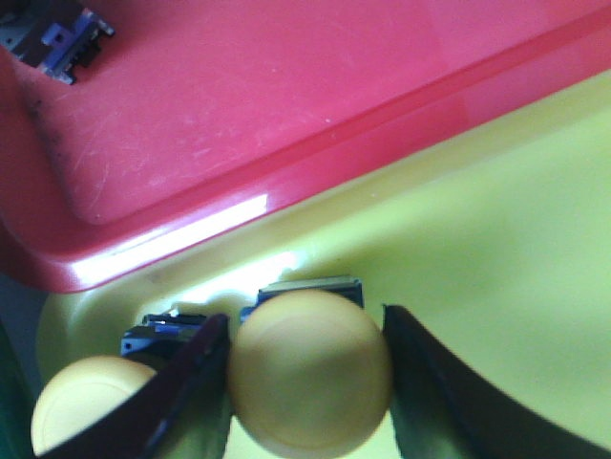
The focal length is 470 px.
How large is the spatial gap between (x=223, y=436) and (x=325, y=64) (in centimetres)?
14.6

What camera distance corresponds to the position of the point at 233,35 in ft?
0.642

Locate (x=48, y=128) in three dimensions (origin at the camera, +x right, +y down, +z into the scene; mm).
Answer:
(-108, -38, 201)

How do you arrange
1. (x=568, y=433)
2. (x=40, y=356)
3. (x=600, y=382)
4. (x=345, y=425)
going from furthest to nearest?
(x=600, y=382), (x=40, y=356), (x=345, y=425), (x=568, y=433)

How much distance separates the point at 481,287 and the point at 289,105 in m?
0.108

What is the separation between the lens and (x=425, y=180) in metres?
0.191

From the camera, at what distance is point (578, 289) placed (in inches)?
7.45

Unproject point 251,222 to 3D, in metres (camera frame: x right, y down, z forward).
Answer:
(-0.018, 0.001, 0.167)

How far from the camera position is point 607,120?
0.618ft

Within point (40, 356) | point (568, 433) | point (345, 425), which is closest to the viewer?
point (568, 433)

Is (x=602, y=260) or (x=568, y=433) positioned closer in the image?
(x=568, y=433)

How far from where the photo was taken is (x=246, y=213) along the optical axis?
16.7 centimetres

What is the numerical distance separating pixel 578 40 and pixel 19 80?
217mm

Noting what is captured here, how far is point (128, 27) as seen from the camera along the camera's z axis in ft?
0.651

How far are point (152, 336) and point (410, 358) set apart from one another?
104 millimetres

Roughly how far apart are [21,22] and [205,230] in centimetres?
9.2

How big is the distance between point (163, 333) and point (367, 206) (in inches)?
3.62

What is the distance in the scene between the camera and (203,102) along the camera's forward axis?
7.74 inches

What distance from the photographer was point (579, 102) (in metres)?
0.186

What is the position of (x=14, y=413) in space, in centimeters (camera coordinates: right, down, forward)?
(-8.5, 5.7, 13.9)

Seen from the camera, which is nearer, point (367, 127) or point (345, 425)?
point (345, 425)

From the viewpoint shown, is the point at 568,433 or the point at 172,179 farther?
the point at 172,179

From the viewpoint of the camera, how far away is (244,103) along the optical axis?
19.5 cm
